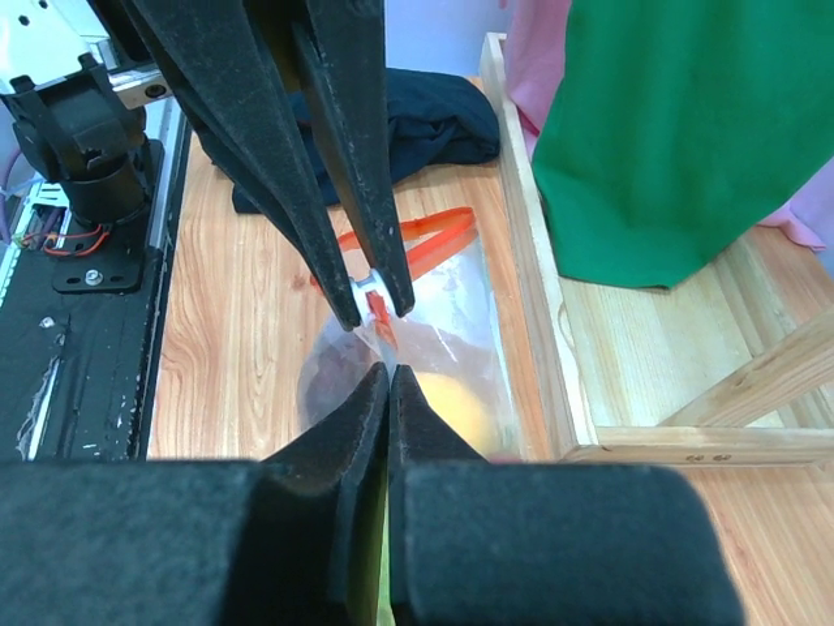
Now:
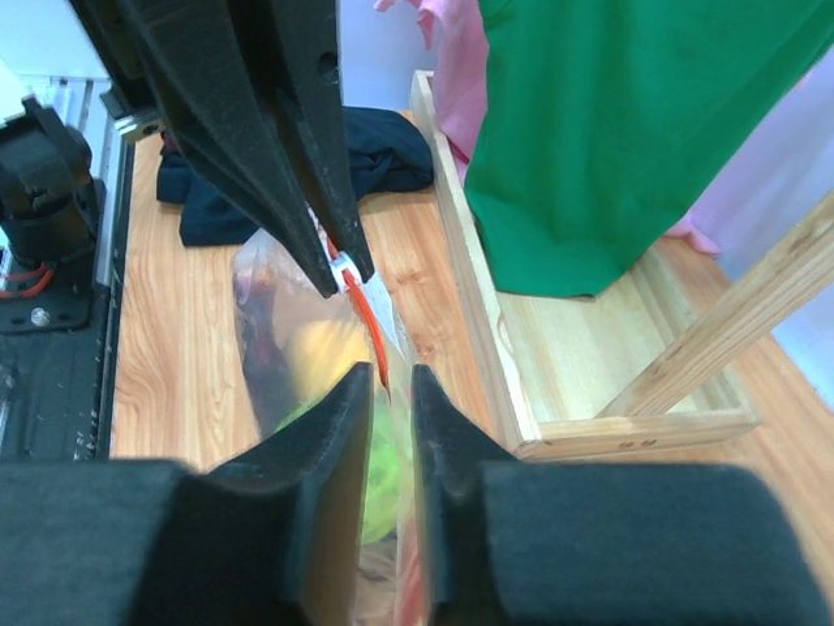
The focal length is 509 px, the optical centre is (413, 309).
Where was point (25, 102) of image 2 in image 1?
[82, 59]
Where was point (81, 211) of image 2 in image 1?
[137, 173]
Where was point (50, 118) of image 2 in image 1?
[104, 77]
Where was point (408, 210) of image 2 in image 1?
[469, 184]
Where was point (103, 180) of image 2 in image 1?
[162, 142]
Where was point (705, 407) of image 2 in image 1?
[793, 424]
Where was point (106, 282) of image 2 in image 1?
[158, 245]
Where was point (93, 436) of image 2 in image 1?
[137, 400]
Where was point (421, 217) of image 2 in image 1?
[483, 192]
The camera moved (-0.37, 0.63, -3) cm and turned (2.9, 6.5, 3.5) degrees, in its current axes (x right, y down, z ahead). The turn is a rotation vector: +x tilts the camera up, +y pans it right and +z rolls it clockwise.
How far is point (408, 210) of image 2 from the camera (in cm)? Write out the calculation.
Match in image 1: (469, 184)
Lens distortion: small
Corrected for the turn = (469, 184) rotated by (-2.9, -6.5, -3.5) degrees = (404, 210)
Disparity in x = 404 - 408 = -4 px, too small to triangulate
Estimated depth: about 62.2 cm
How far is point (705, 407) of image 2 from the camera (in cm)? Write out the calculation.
Match in image 1: (793, 424)
Lens distortion: small
Corrected for the turn = (793, 424) rotated by (-2.9, -6.5, -3.5) degrees = (720, 421)
Disparity in x = 720 - 705 = 15 px
Pixels from centre = 720 - 413 = 307 px
Depth = (focal length * move right - pixels from centre * move ahead) / disparity = (509 * (-0.37) - 307 * (-3)) / 15 = (-188.33 - (-921)) / 15 = 732.67 / 15 = 48.8 cm
